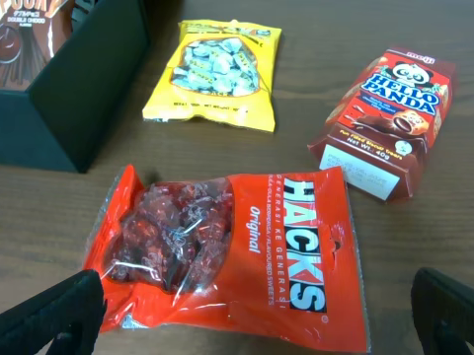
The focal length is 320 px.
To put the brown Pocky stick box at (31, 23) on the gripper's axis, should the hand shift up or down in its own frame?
The gripper should go up.
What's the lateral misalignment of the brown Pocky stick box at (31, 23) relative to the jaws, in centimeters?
17.9cm to the left.
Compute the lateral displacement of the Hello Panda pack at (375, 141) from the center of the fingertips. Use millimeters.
84mm to the right, approximately.
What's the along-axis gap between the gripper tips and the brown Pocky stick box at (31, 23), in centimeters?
20.8cm in the pointing direction.
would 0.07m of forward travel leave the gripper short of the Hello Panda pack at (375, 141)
yes
